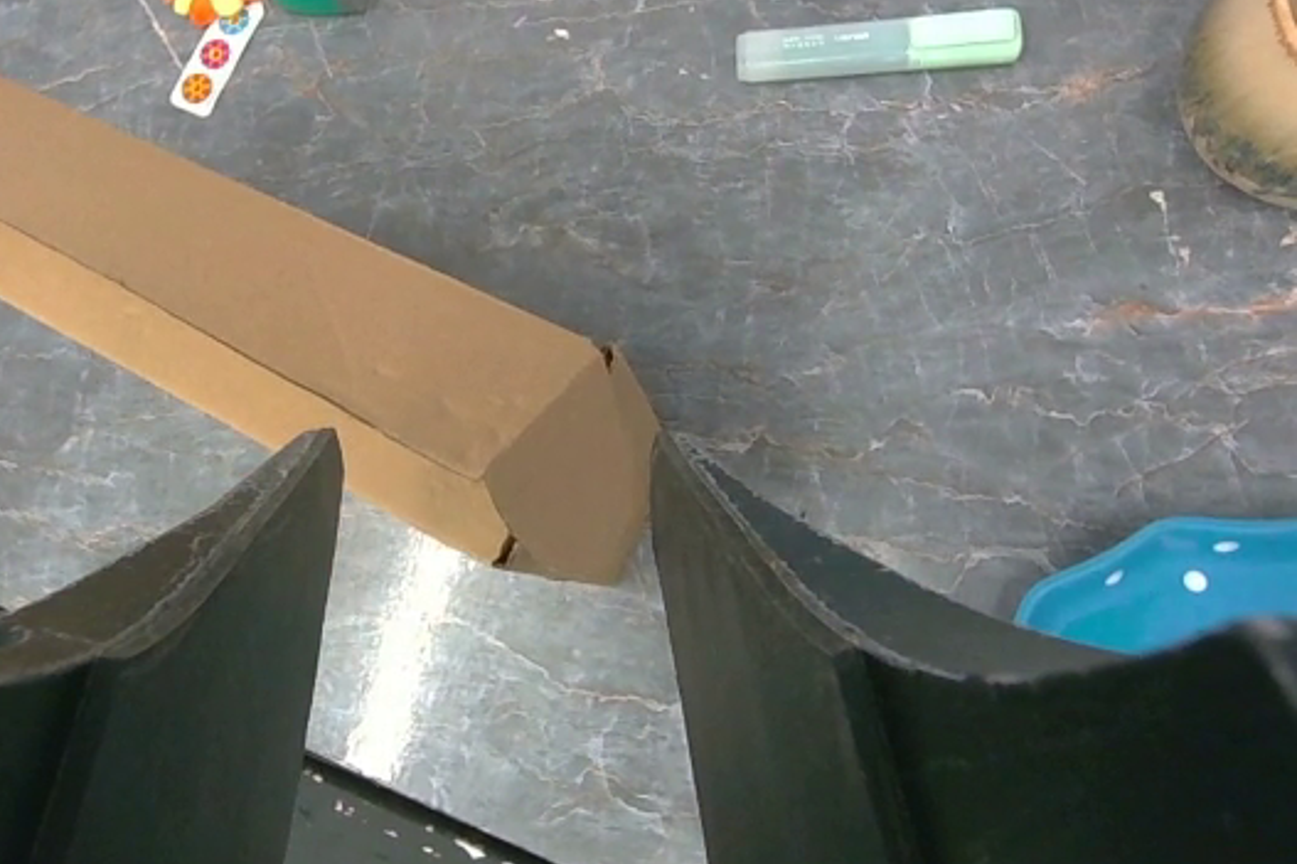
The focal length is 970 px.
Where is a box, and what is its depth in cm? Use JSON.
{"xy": [500, 432], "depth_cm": 21.9}
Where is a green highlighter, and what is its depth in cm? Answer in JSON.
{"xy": [965, 38], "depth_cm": 40.3}
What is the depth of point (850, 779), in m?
0.07
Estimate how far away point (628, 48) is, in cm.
46.0
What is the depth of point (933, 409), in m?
0.38
